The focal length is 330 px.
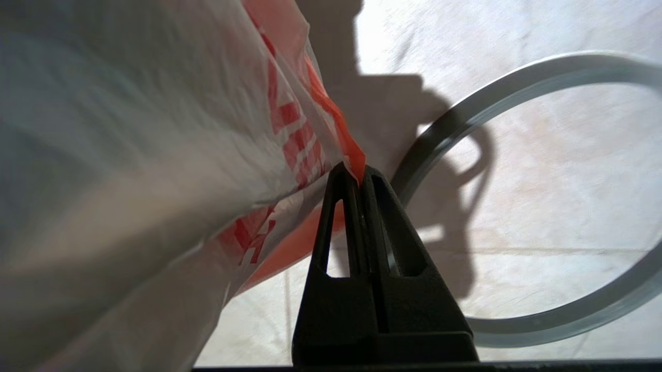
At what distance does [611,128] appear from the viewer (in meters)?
0.228

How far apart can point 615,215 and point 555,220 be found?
0.047m

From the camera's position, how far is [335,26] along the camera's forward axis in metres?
0.197

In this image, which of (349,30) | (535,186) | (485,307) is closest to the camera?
(349,30)

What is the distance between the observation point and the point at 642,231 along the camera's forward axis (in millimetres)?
272

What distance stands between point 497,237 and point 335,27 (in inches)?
8.16

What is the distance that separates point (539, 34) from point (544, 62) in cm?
1.7

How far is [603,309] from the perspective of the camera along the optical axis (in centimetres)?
31.1

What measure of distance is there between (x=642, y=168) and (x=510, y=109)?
116mm

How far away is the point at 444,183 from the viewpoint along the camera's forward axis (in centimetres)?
25.1

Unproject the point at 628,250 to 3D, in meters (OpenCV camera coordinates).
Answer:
(0.256, 0.053, 0.283)

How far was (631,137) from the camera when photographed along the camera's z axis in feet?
0.757

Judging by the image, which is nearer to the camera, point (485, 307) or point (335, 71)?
point (335, 71)

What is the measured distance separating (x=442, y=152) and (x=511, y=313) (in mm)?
204

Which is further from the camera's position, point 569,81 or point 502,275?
point 502,275

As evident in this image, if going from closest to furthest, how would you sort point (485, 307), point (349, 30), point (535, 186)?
point (349, 30) < point (535, 186) < point (485, 307)

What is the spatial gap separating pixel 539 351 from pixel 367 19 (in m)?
0.367

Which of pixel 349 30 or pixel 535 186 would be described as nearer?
pixel 349 30

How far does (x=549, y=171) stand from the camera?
0.245m

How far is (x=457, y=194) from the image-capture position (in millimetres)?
255

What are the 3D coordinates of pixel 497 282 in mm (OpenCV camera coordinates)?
(150, 85, 299)

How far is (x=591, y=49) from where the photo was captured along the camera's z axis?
0.663 feet

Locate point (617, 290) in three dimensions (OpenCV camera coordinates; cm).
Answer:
(26.5, 9.4, 30.4)
